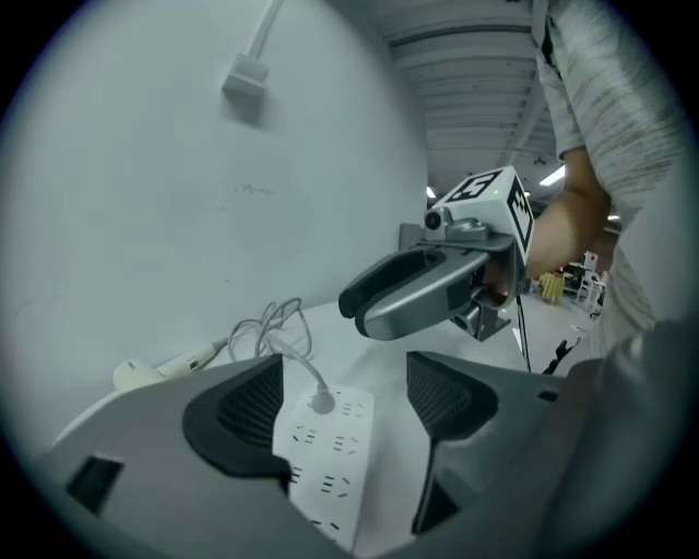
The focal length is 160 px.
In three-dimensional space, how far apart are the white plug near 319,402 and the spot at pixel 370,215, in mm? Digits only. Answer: 720
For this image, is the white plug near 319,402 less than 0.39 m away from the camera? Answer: yes
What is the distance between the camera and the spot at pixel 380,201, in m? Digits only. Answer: 0.787
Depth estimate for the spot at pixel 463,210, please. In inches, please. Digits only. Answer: 5.2
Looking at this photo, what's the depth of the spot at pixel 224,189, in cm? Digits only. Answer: 24.9
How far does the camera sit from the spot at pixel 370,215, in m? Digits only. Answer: 0.725
